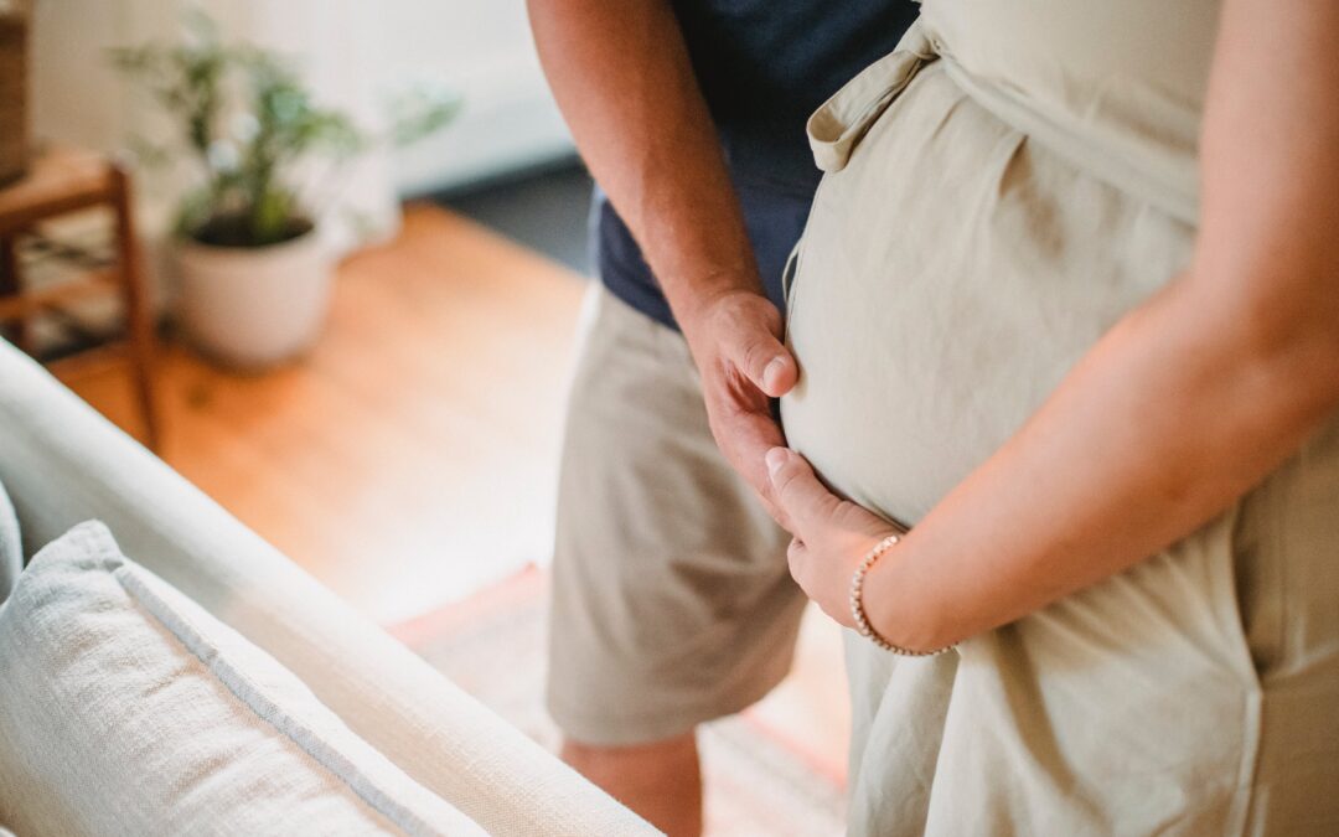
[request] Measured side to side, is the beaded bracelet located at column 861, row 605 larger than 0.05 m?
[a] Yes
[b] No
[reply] a
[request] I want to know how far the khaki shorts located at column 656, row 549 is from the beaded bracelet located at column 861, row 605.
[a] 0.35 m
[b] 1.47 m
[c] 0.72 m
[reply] a
